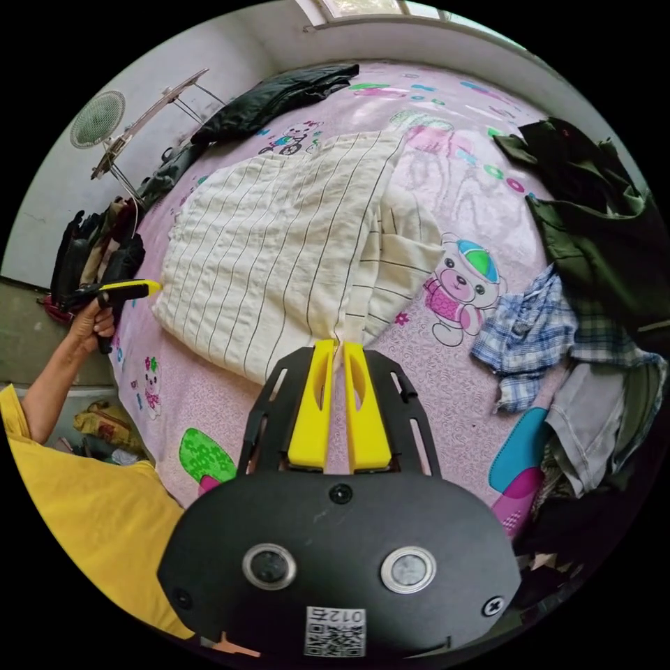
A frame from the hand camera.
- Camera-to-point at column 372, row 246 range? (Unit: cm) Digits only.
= 18.5
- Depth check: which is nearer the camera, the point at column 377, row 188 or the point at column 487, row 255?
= point at column 377, row 188
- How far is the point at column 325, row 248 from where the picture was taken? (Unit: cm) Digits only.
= 19.3
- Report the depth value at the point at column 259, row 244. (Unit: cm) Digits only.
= 23.1
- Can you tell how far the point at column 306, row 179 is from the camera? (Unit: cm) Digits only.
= 21.1
